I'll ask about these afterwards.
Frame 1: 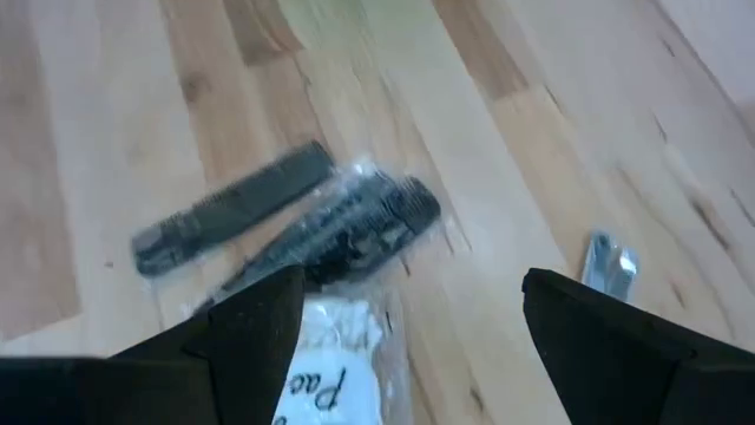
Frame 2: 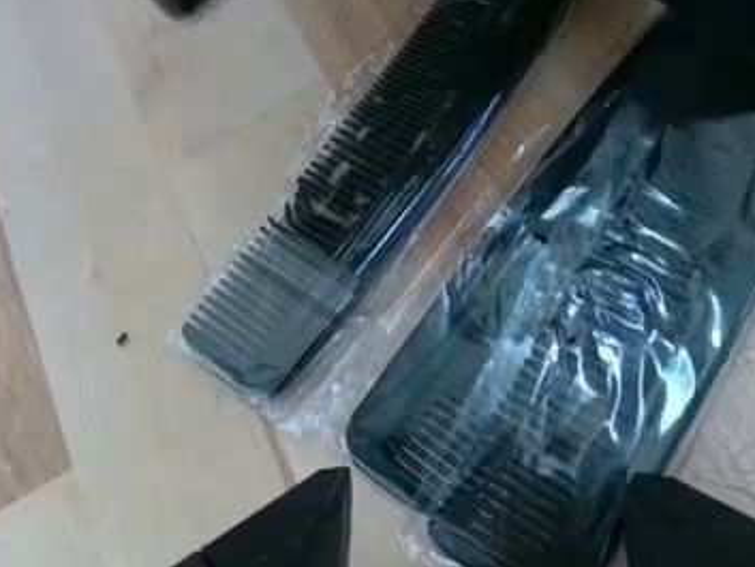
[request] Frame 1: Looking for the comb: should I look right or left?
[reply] Left
